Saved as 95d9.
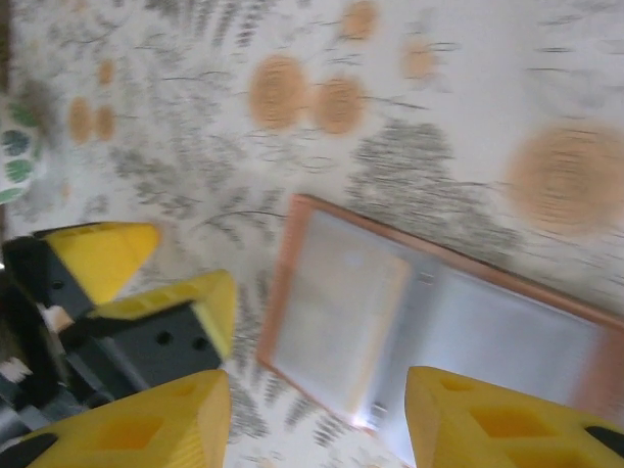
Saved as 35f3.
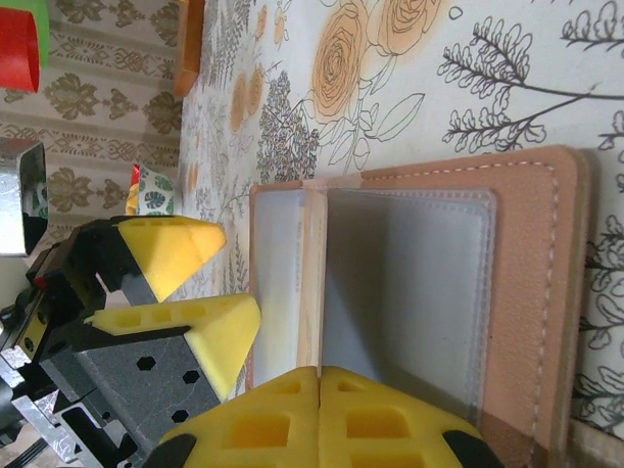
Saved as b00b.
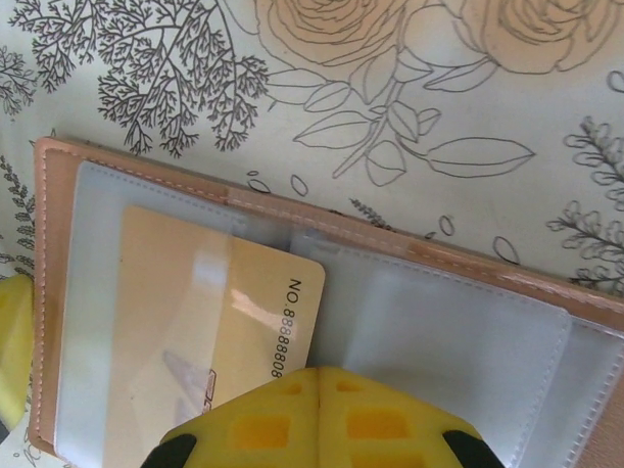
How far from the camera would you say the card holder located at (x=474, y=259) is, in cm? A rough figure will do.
8 cm.
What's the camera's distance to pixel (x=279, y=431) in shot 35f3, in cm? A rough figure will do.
7 cm.
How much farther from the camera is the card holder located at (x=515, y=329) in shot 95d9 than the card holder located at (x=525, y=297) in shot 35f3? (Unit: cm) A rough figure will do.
10 cm.
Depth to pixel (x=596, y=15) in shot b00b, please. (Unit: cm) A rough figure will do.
7 cm.
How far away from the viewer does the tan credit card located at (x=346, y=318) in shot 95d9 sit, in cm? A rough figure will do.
21 cm.
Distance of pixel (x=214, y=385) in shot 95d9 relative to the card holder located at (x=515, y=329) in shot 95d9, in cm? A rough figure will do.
13 cm.
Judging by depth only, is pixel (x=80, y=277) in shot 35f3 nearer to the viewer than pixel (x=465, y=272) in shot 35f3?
No.
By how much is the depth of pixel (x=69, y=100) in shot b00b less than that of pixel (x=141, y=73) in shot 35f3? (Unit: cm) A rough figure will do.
53 cm.
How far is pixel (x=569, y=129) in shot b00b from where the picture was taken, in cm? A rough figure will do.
8 cm.
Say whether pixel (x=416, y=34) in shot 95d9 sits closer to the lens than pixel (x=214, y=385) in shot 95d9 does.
No.
